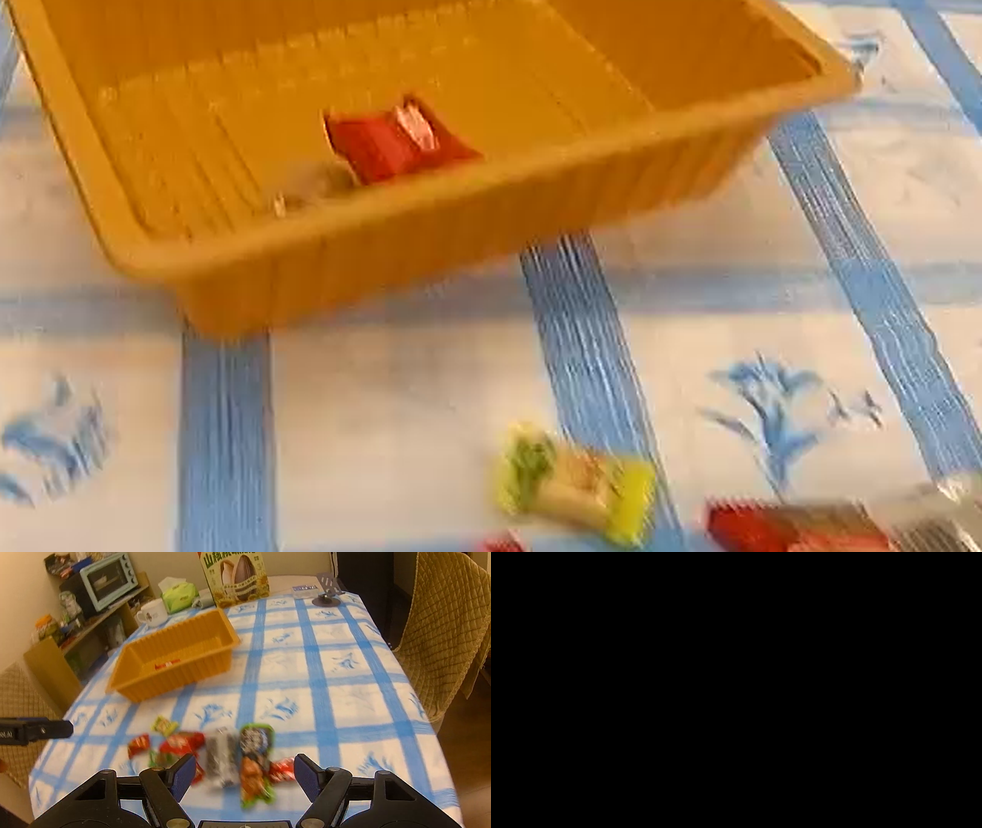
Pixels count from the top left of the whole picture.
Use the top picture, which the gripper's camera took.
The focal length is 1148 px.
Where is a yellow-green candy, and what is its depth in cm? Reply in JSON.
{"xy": [575, 482], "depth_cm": 33.1}
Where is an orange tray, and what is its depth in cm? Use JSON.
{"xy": [190, 255], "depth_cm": 30.0}
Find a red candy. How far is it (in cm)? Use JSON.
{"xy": [397, 138], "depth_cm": 39.8}
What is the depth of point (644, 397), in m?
0.371
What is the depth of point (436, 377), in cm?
36.6
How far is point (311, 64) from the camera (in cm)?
47.9
